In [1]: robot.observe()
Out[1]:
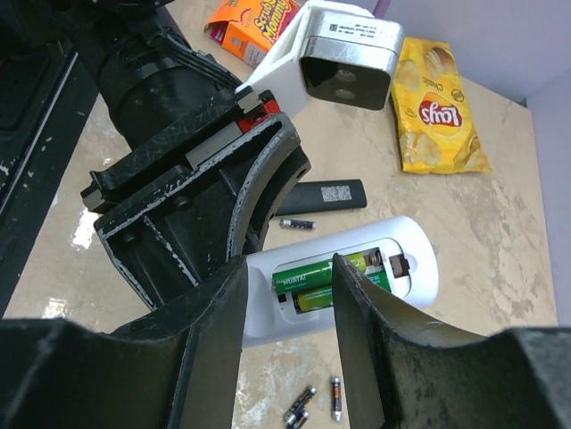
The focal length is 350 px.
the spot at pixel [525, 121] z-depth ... 66.8 cm
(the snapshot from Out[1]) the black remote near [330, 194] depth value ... 43.6 cm
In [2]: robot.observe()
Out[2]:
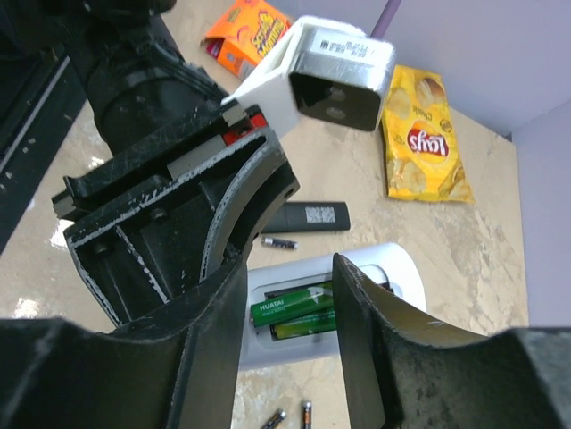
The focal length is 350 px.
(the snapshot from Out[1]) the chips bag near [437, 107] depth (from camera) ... 54.9 cm
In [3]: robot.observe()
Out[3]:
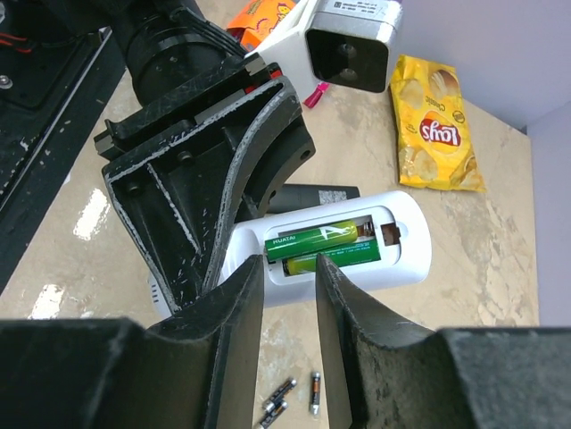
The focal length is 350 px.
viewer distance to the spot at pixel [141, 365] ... 3.7 cm
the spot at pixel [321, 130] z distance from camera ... 50.5 cm
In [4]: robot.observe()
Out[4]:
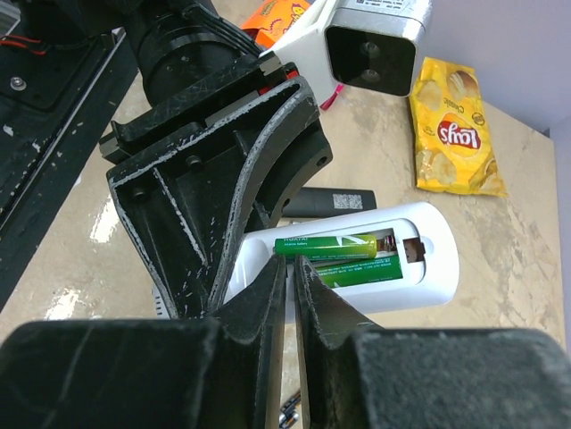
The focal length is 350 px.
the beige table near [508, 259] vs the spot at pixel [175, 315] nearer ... The spot at pixel [175, 315]
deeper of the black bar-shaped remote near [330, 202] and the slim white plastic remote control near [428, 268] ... The black bar-shaped remote
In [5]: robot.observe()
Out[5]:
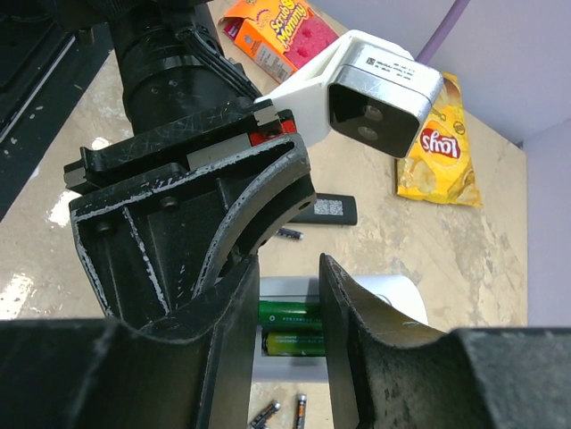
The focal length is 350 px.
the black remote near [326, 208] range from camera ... 43.1 cm
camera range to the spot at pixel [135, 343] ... 3.9 cm
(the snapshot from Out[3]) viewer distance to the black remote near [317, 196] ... 45.3 cm
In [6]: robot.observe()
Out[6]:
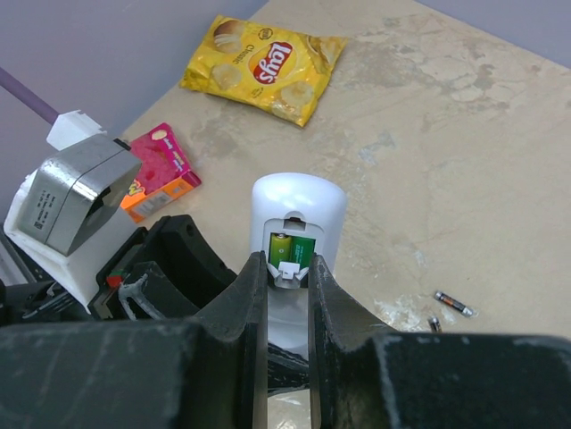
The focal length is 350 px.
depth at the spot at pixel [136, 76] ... 57.7 cm
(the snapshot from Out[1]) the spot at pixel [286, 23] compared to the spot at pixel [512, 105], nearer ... The spot at pixel [286, 23]
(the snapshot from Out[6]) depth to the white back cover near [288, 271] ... 16.5 cm
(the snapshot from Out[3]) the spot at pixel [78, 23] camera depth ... 22.0 cm
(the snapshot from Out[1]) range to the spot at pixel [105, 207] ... 15.5 cm
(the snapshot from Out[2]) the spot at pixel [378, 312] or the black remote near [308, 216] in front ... The spot at pixel [378, 312]
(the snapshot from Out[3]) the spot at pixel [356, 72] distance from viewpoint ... 18.2 cm
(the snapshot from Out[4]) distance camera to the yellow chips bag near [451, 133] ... 54.5 cm
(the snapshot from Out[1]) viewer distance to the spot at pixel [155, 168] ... 15.8 cm
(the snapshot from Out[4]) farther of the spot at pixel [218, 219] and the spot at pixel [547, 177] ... The spot at pixel [547, 177]
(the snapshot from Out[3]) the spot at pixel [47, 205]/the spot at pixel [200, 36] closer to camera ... The spot at pixel [200, 36]
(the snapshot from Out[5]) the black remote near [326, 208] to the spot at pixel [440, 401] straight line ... 39.6 cm
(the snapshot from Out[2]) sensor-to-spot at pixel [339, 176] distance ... 49.1 cm
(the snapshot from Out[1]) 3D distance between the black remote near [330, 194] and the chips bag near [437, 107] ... 25.8 cm
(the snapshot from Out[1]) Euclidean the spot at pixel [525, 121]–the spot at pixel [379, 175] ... 39.2 cm
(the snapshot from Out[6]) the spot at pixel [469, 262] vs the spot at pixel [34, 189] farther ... The spot at pixel [469, 262]
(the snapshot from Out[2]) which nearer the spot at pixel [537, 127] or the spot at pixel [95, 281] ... The spot at pixel [95, 281]
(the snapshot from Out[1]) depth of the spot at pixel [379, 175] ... 49.4 cm
